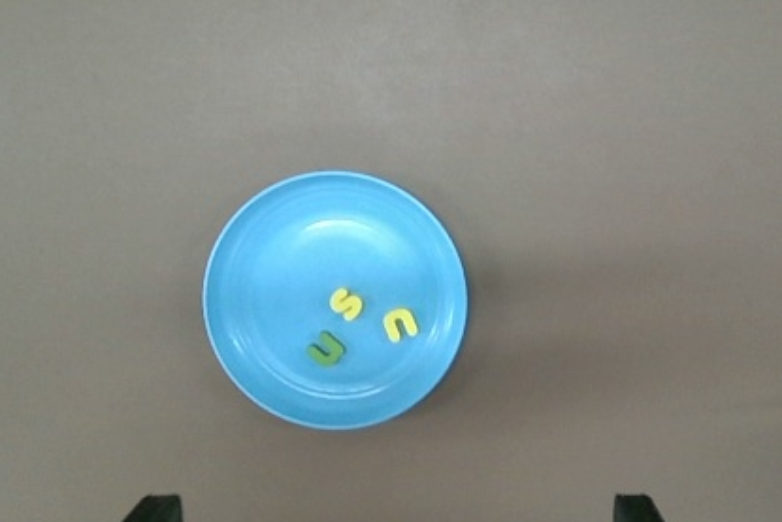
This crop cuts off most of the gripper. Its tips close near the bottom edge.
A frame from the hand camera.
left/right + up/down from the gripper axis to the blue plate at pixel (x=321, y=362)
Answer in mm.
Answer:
Left 88 millimeters, down 73 millimeters
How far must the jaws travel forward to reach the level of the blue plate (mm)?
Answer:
Around 400 millimeters
